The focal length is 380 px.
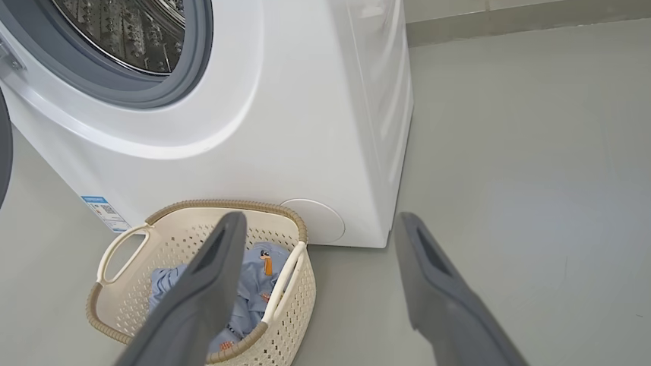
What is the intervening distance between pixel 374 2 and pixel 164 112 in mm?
313

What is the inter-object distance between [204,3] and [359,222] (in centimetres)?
33.3

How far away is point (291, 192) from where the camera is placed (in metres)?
0.518

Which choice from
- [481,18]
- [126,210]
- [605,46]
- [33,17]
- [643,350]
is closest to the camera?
[643,350]

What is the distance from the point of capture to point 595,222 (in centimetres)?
52.9

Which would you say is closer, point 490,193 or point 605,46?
point 490,193

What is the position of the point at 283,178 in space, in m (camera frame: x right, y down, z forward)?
(-0.056, -0.006, 0.501)

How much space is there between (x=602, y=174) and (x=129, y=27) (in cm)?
76.3

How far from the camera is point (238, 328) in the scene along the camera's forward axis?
45.4cm

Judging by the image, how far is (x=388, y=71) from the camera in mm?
545

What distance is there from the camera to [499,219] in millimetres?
572

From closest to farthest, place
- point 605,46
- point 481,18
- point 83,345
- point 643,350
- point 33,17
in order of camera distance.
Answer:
point 643,350 < point 33,17 < point 83,345 < point 605,46 < point 481,18

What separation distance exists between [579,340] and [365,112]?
0.345m

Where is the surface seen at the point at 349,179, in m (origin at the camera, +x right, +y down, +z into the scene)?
(0.030, -0.004, 0.472)

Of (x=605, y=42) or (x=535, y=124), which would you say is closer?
(x=535, y=124)

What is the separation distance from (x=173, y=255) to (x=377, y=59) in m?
0.424

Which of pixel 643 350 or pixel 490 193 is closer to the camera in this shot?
pixel 643 350

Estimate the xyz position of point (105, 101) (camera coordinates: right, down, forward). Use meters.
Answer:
(-0.311, -0.115, 0.510)

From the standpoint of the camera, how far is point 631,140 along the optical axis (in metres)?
0.620

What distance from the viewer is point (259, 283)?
48.6 cm

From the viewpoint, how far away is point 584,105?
713 millimetres

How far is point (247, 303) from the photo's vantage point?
47.2cm

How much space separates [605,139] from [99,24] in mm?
833
